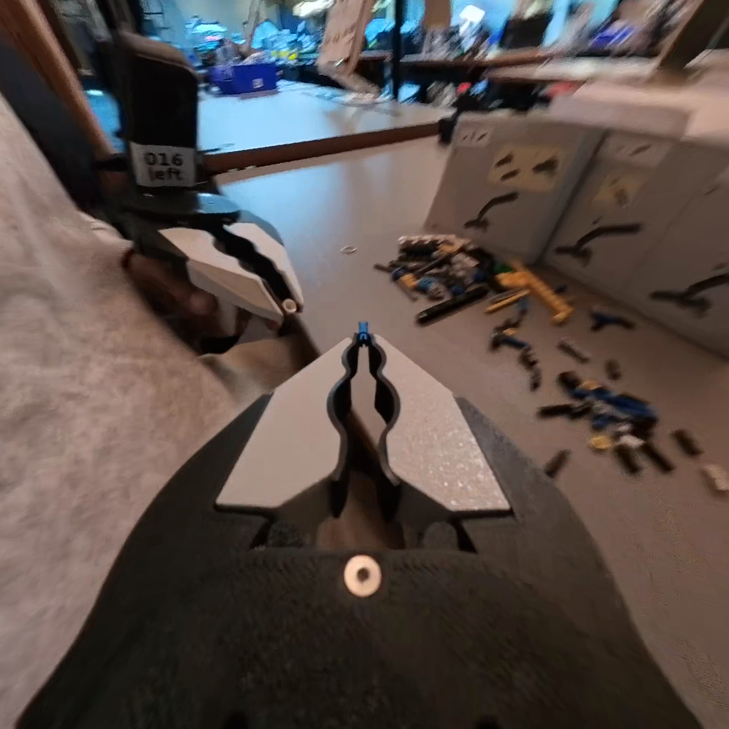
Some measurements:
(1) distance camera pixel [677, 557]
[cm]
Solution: I'd say 15.2 cm.
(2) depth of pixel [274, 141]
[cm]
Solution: About 72.6 cm.
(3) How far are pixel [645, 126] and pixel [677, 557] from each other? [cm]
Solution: It comes to 32.4 cm.
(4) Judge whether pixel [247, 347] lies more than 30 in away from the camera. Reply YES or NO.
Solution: NO
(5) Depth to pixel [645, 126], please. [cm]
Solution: It's about 25.7 cm away.
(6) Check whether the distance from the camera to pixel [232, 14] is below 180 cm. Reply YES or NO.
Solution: NO
